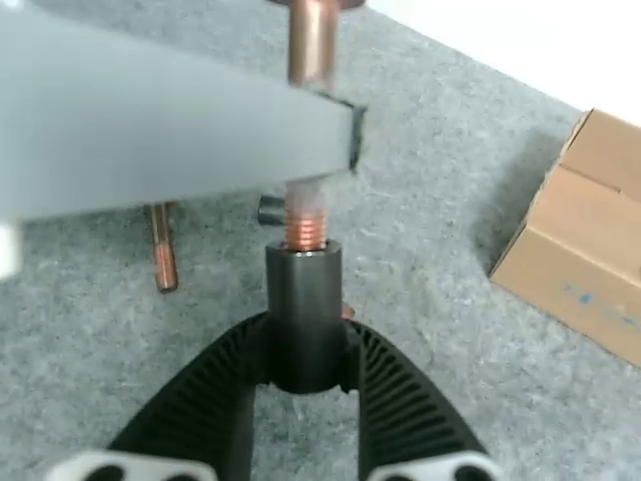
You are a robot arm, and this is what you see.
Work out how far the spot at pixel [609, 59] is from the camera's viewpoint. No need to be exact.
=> around 15 in
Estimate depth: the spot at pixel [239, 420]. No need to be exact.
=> around 4 in
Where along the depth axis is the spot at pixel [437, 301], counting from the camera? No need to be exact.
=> around 10 in
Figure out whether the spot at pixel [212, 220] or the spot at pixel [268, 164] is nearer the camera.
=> the spot at pixel [268, 164]
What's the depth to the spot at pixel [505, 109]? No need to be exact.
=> around 16 in
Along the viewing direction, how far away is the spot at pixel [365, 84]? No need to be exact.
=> around 16 in
